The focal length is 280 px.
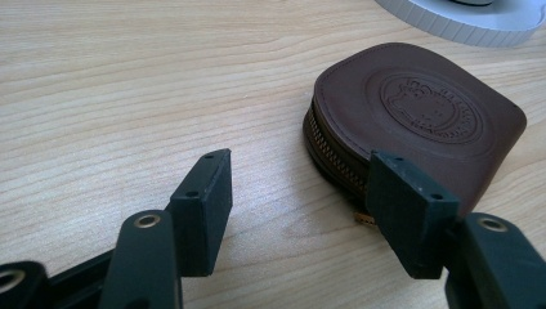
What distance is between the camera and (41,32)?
0.166m

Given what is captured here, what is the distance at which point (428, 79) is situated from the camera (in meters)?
0.147

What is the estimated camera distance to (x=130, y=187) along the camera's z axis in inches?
4.77

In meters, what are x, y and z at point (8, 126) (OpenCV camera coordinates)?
(-0.123, -0.013, 0.129)

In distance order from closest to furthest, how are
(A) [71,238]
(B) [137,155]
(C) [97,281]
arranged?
(C) [97,281] → (A) [71,238] → (B) [137,155]

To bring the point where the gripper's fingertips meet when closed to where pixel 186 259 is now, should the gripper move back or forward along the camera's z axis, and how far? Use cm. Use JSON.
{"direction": "back", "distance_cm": 4.1}

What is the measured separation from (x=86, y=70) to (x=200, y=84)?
6.3 cm

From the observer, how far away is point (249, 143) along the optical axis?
0.470 feet

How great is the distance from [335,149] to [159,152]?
0.269ft

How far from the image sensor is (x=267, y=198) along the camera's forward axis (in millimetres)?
128

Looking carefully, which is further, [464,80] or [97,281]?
[464,80]

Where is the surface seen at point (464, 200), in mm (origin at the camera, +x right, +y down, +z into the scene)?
(71, 17, 103)

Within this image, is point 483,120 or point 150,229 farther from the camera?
point 483,120

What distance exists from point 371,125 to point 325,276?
0.214 feet

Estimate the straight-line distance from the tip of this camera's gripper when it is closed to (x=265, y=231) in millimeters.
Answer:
29

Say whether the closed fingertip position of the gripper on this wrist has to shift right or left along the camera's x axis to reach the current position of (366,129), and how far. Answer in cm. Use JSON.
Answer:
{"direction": "right", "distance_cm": 2.9}

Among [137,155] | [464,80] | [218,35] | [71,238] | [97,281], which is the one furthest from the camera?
[218,35]

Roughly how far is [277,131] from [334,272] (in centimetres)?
7.4

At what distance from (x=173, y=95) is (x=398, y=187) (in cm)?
12.5

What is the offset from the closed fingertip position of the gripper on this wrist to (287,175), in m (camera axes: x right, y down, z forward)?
(-0.003, 0.003, 0.022)

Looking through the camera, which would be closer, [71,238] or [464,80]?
[71,238]

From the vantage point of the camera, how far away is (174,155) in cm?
13.3

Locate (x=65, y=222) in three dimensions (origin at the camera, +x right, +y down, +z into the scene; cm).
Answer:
(-8.2, 2.7, 10.9)

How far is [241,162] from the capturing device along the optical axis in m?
0.136

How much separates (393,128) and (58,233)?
5.56 inches

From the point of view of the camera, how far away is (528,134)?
17.7cm

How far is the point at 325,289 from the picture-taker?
11.0 cm
